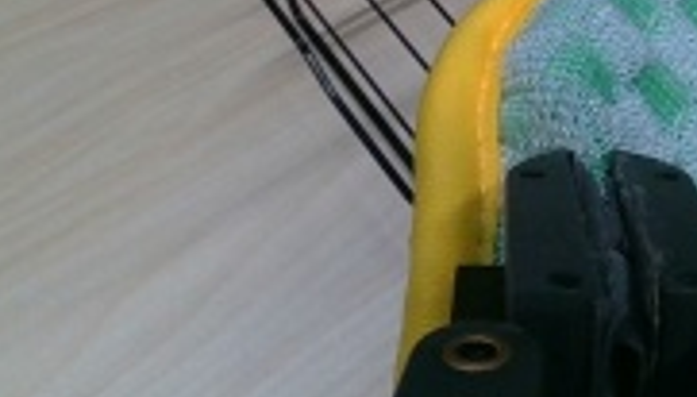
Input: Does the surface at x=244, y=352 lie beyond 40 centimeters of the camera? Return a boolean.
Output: false
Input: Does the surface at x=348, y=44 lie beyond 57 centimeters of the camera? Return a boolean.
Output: false
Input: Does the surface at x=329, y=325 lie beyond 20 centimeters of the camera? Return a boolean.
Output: true
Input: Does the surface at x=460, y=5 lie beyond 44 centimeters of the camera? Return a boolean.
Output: false
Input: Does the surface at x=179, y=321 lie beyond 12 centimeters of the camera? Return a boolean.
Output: true
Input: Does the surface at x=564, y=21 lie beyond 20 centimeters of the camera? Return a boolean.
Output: false
